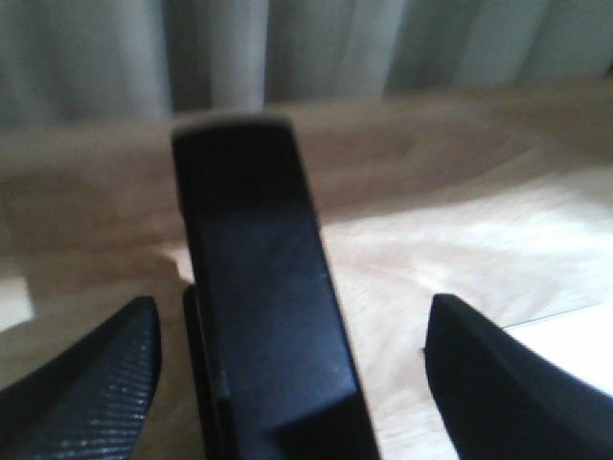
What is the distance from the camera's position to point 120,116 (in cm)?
31.4

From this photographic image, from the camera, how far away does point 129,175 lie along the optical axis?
9.70 inches

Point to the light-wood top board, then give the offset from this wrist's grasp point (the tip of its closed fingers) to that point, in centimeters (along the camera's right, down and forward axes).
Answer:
(431, 241), offset (6.7, -1.4, 11.4)

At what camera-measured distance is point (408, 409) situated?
7.11 inches

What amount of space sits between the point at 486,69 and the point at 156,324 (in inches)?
13.58

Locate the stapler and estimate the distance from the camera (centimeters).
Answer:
[254, 288], 13.0 centimeters

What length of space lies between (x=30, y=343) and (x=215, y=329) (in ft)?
0.337

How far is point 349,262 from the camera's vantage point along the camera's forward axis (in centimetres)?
22.2

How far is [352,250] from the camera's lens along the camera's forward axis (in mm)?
227

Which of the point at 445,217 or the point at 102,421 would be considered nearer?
the point at 102,421

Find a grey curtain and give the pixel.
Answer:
[288, 49]

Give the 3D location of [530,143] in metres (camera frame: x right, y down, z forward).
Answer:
(0.145, -0.041, 0.293)

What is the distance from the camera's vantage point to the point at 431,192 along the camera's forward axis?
0.257m

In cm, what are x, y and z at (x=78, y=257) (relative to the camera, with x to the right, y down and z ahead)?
(-9.7, 2.2, 21.1)

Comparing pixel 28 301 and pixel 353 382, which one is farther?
pixel 28 301

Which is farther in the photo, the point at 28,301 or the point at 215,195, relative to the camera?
the point at 28,301

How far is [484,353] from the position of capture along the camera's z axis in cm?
9.0

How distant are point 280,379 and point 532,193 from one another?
20.3 centimetres

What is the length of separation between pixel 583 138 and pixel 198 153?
0.268m

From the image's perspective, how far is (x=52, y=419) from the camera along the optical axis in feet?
0.221
